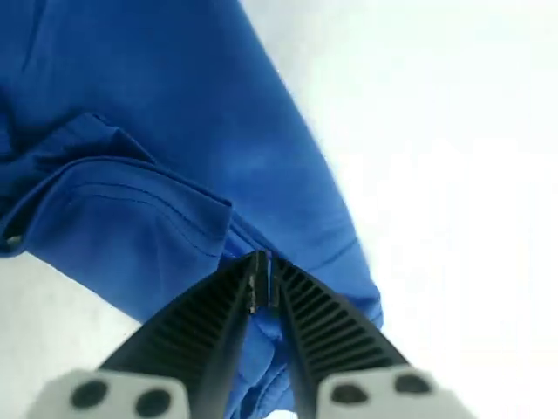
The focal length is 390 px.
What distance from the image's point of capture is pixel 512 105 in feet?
0.560

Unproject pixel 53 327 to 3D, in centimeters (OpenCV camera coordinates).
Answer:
(-11.4, 5.7, 19.2)

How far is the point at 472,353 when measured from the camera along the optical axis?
212 millimetres

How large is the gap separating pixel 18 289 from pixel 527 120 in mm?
244

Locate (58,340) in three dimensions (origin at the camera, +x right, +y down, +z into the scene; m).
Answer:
(-0.113, 0.065, 0.195)

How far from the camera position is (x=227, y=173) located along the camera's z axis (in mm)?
162

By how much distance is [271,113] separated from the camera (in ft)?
0.516

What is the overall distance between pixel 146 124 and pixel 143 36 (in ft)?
0.105

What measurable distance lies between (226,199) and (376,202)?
2.71 inches

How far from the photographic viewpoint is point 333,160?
0.174m

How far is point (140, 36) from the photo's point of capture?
0.145m

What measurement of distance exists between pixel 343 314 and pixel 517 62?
0.450 ft

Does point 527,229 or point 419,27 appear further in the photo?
point 527,229

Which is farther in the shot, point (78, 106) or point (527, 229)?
point (527, 229)

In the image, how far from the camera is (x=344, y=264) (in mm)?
181

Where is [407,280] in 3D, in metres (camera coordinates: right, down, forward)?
(0.059, 0.035, 0.195)

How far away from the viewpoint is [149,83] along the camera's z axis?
15.1 cm

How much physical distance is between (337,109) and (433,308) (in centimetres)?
11.3

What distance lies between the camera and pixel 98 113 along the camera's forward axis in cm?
15.3

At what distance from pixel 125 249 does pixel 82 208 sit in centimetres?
2.3

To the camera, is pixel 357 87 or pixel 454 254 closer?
pixel 357 87
